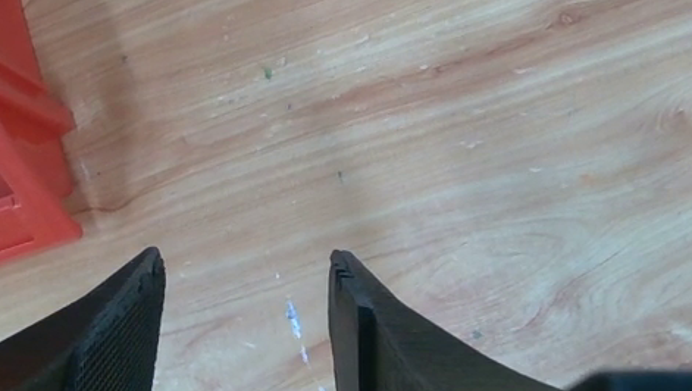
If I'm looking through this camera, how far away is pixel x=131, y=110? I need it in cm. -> around 27.1 cm
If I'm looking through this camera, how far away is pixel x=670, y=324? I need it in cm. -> around 24.7 cm
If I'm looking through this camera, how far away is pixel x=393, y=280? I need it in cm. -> around 25.6 cm
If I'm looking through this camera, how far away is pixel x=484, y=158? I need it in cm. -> around 25.9 cm
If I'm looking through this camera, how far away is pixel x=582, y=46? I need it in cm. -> around 26.2 cm
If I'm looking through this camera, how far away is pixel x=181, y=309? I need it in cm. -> around 26.0 cm
